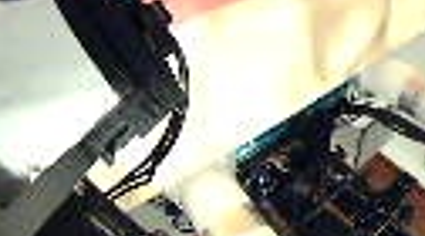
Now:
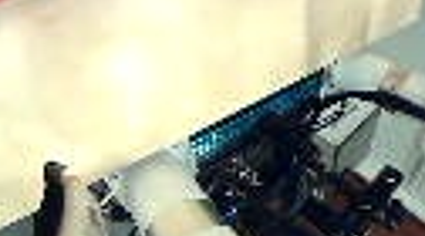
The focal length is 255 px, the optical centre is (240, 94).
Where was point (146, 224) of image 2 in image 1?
[203, 224]
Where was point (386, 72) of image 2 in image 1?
[406, 79]
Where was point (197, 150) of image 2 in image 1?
[238, 153]
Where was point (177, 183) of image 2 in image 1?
[226, 186]
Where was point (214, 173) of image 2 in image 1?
[251, 168]
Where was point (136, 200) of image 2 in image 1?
[192, 201]
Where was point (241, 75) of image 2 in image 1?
[277, 95]
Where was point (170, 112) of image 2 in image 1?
[218, 131]
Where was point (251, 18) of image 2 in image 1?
[286, 48]
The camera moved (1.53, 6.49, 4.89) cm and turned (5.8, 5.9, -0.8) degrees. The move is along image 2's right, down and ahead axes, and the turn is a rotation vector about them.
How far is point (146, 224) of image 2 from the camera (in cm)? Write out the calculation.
Same point in image 1: (203, 224)
Lens distortion: too large to triangulate
Estimated depth ≈ 25.4 cm
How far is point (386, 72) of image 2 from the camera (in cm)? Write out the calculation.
Same point in image 1: (406, 79)
Lens distortion: too large to triangulate
Estimated depth ≈ 45.5 cm
